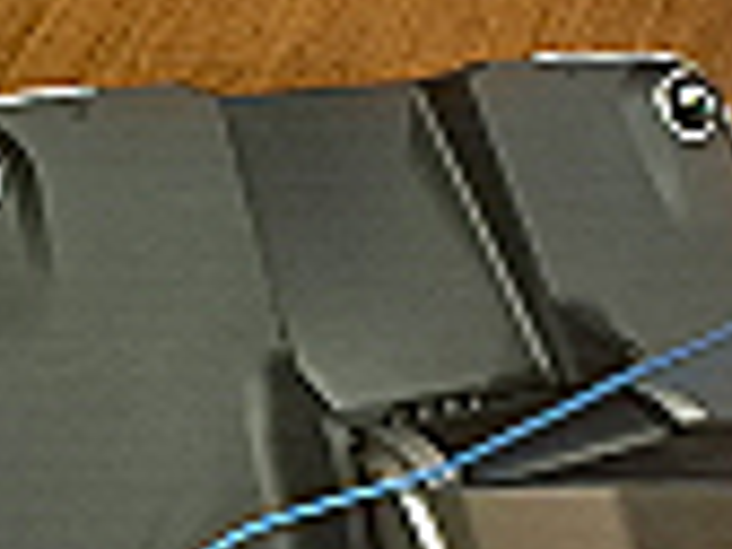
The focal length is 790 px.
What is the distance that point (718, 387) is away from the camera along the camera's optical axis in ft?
1.935

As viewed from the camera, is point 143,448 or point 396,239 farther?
point 396,239

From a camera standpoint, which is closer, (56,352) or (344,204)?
(56,352)

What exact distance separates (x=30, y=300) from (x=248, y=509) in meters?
0.161

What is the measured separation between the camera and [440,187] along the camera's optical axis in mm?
586

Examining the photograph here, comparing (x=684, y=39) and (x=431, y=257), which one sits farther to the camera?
(x=684, y=39)

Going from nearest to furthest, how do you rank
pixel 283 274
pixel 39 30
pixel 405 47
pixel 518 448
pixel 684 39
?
pixel 518 448 < pixel 283 274 < pixel 39 30 < pixel 405 47 < pixel 684 39

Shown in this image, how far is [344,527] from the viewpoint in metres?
0.408

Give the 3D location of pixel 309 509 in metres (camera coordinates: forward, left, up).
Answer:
(0.401, 0.029, -0.119)

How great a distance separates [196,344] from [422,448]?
13.4 cm

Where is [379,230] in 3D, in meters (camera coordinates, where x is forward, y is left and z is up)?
(0.555, -0.007, 0.030)

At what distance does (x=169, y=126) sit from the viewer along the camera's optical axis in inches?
18.49

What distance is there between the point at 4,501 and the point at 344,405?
20.7 centimetres

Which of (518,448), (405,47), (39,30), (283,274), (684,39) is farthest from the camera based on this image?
(684,39)

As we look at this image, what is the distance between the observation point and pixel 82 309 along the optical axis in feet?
1.365

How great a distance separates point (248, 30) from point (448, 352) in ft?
1.566

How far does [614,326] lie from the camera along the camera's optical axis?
22.18 inches

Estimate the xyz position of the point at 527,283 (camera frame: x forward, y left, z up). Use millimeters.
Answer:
(565, -106, -6)

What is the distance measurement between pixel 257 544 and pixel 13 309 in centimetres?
17.8

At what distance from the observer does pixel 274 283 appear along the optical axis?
0.510 metres

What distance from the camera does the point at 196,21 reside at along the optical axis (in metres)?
0.822

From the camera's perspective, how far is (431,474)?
0.377 metres

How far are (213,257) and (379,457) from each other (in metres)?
0.149
